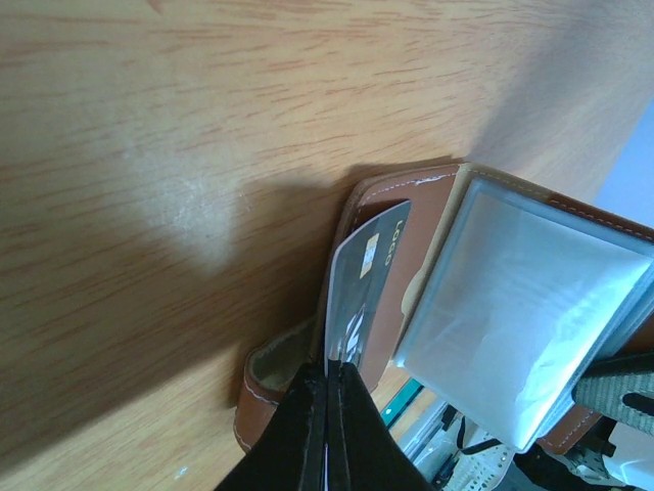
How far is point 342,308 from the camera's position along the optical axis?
108 mm

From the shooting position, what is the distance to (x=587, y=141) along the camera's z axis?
30.9 centimetres

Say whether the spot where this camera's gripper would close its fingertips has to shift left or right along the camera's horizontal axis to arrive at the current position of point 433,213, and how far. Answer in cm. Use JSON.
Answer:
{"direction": "right", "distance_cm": 3.8}

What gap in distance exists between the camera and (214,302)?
82 mm

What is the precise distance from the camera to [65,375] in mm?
64

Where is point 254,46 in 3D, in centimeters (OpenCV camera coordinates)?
(-1.1, -3.0, 6.1)

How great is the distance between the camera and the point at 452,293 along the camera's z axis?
0.16 metres

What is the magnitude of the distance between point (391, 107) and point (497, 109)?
69 millimetres

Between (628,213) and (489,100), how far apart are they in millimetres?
611

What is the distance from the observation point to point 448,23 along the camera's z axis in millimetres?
95

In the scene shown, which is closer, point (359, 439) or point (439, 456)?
point (359, 439)

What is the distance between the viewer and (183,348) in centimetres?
8.2

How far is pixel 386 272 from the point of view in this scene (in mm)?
133

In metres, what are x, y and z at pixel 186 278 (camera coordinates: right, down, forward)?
(-0.025, 0.007, 0.073)

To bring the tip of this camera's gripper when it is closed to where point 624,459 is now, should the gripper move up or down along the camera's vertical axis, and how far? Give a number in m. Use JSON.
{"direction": "down", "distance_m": 0.172}

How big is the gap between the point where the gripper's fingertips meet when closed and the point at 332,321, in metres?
0.02

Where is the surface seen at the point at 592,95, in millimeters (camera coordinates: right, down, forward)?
(168, -92, 247)

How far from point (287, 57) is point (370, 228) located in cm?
5.0

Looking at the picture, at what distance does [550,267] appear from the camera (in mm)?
136

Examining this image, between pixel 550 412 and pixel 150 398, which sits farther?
pixel 550 412

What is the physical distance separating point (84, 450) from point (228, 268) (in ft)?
0.14

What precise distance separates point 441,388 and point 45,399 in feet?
0.51

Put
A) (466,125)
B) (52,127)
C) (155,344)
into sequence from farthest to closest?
(466,125) → (155,344) → (52,127)

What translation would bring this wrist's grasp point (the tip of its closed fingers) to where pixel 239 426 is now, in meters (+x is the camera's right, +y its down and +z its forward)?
(-0.022, 0.013, 0.007)

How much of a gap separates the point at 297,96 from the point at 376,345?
0.382ft

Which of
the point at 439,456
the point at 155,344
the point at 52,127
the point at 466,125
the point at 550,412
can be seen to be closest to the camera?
the point at 52,127

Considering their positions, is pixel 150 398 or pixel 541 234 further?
pixel 541 234
